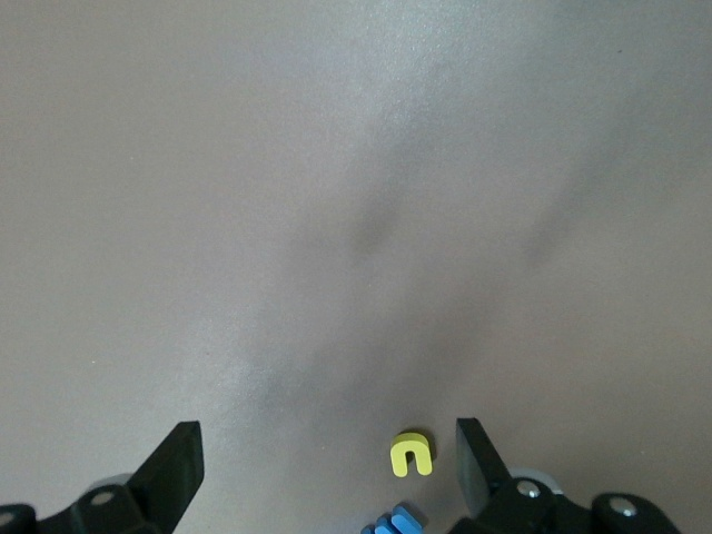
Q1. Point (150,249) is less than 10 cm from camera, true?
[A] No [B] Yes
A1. [A] No

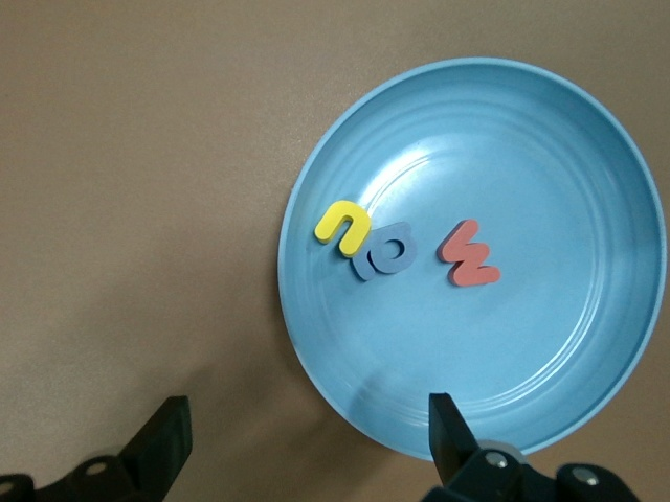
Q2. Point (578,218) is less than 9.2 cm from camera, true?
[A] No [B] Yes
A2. [A] No

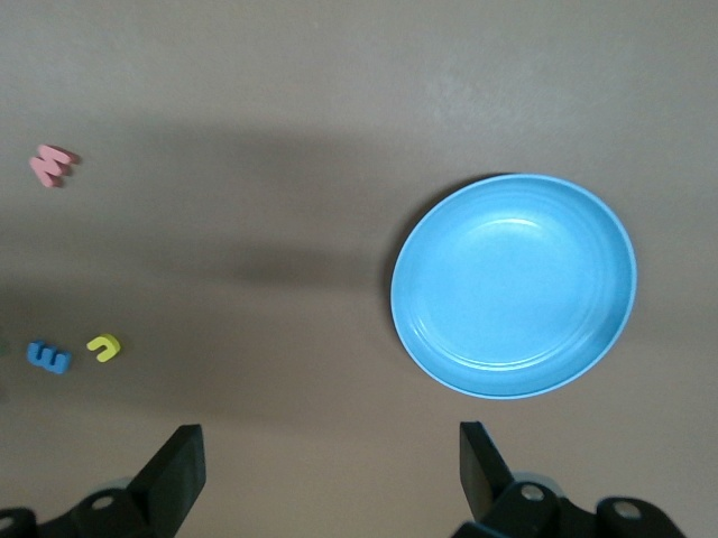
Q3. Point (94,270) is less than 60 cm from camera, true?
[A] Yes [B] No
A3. [A] Yes

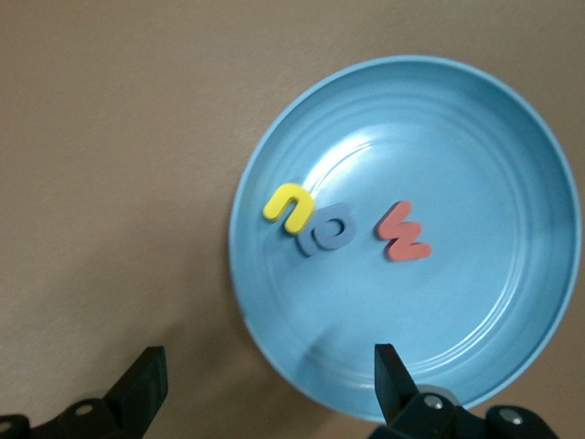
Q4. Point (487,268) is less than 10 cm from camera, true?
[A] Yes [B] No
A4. [B] No

